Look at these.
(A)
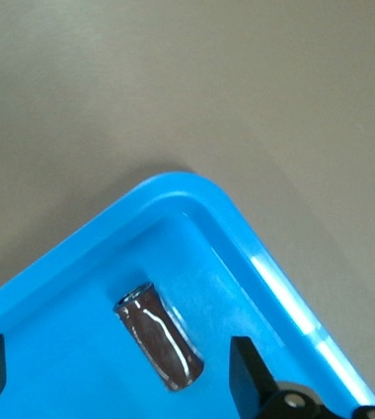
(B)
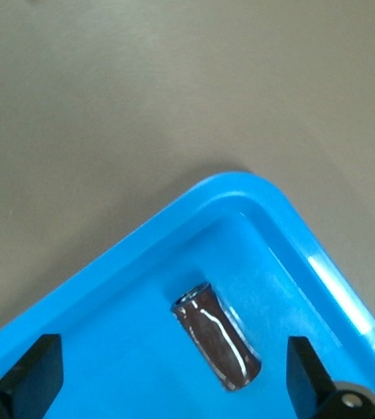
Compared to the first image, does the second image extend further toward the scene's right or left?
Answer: Left.
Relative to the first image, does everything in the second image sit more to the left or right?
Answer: Right.
